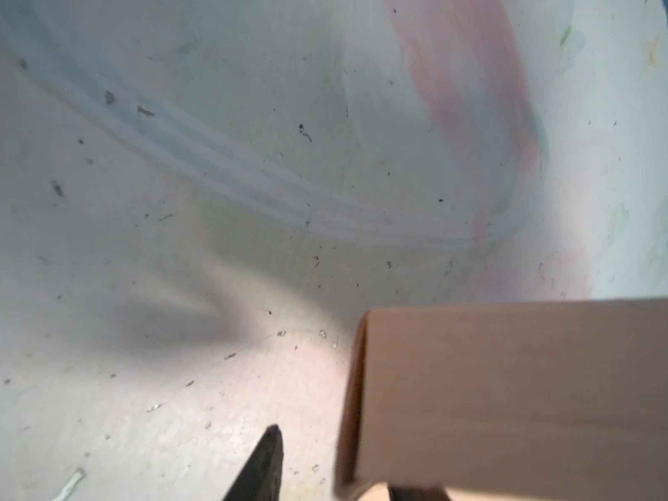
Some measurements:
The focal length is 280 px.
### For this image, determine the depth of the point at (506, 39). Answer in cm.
17.4 cm

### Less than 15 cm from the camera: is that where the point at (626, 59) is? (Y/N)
N

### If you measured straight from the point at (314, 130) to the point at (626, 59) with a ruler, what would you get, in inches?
11.7 in

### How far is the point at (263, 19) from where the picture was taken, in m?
0.109 m

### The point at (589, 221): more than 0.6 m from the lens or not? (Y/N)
N

